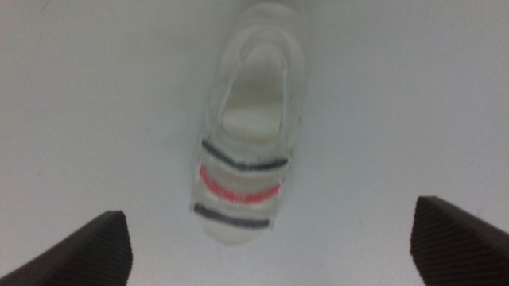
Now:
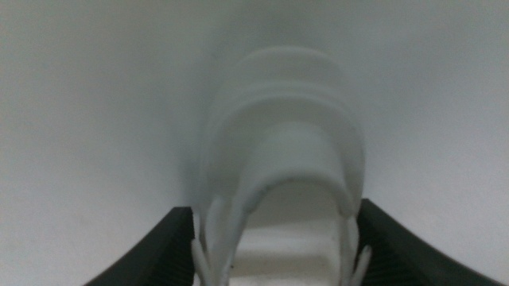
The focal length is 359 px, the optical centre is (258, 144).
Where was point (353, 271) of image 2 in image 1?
on the gripper
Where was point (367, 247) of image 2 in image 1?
on the gripper
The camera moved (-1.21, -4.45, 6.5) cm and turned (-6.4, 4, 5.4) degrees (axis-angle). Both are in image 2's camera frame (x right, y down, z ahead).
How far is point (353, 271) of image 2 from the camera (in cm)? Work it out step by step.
Same point in image 1: it moves with the camera, so can't triangulate
Depth by eye: about 11.2 cm
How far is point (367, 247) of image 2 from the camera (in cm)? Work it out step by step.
Same point in image 1: it moves with the camera, so can't triangulate
Depth by eye: about 9.9 cm
